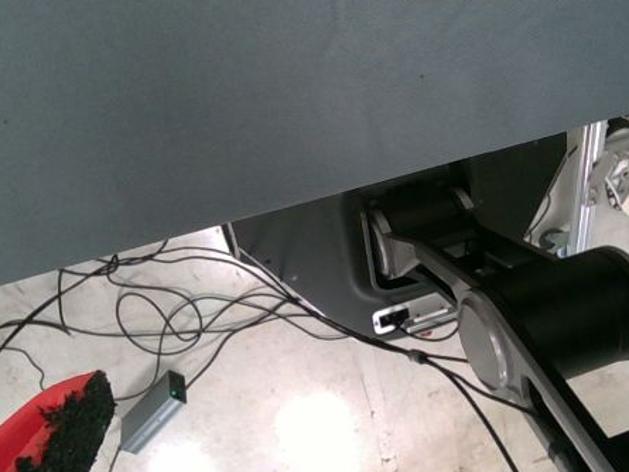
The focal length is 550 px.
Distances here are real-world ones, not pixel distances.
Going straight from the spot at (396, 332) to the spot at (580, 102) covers 82.0 cm.
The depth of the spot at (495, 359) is 52.4 cm.
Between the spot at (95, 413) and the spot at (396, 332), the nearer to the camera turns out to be the spot at (95, 413).
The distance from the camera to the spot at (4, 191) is 19.7 cm.
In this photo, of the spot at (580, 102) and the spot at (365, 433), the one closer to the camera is the spot at (580, 102).
